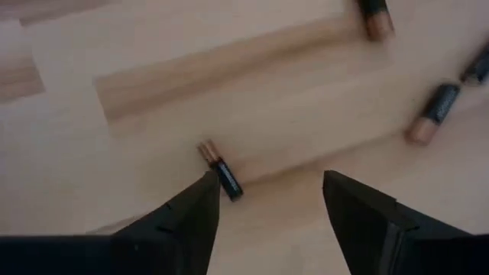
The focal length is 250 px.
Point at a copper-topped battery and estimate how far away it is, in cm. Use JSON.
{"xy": [379, 26], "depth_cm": 17.0}
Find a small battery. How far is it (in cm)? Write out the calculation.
Location: (422, 132)
Edges: (414, 143), (453, 84)
Size in the image = sqrt((453 - 414)^2 + (143 - 84)^2) = 71 px
Actual size ≈ 5.0 cm
Depth = focal length * actual size / size in the image = 250 * 5.0 / 71 = 17.6 cm
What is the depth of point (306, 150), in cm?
17.5
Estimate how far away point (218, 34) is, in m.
0.163
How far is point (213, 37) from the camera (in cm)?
16.3
